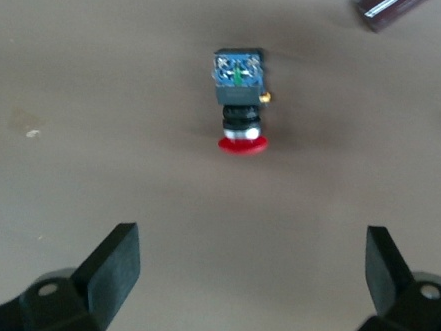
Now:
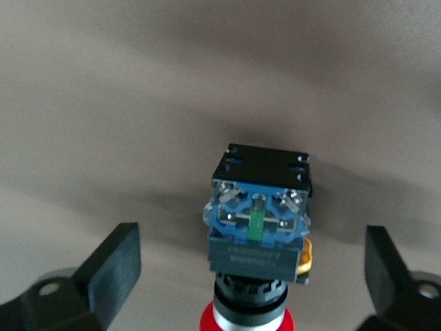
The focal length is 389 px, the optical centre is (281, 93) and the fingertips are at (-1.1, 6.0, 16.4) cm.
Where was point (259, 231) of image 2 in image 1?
[239, 79]
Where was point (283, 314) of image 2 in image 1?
[259, 131]
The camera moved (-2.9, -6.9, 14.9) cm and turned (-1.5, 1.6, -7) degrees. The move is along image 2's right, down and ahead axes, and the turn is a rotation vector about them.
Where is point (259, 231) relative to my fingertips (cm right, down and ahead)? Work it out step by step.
Match in image 1: (239, 79)
Lens distortion: small
Without the rotation = (239, 79) rotated by (1.5, -1.6, 7) degrees = (231, 63)
Shift in y = 63 - 231 = -168 px
Pixels from centre = 63 - 93 = -30 px
Depth = (focal length * move down - pixels from centre * move ahead) / shift = (389 * (-6.9) - (-30) * 14.9) / (-168) = (-2684.1 - (-447)) / (-168) = -2237.1 / (-168) = 13.3 cm
Right of the camera = (x - centre x) * depth / focal length = (259 - 281) * 13.3 / 389 = -0.8 cm
Down from the camera = (y - centre y) * depth / focal length = (231 - 93) * 13.3 / 389 = 4.7 cm
From the fingertips = (right, down, depth) - fingertips = (-0.8, 4.7, 13.3) - (-1.1, 6.0, 16.4) = (0.3, -1.3, -3.1) cm
Between the fingers? maybe
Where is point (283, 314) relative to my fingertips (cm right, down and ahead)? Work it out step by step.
Match in image 1: (259, 131)
Lens distortion: small
Without the rotation = (259, 131) rotated by (1.5, -1.6, 7) degrees = (244, 117)
Shift in y = 117 - 314 = -197 px
Pixels from centre = 117 - 93 = 24 px
Depth = (focal length * move down - pixels from centre * move ahead) / shift = (389 * (-6.9) - 24 * 14.9) / (-197) = (-2684.1 - 357.6) / (-197) = -3041.7 / (-197) = 15.4 cm
Right of the camera ~ 0.1 cm
Down from the camera ~ 8.9 cm
From the fingertips = (right, down, depth) - fingertips = (0.1, 8.9, 15.4) - (-1.1, 6.0, 16.4) = (1.2, 2.9, -1.0) cm
Between the fingers? no
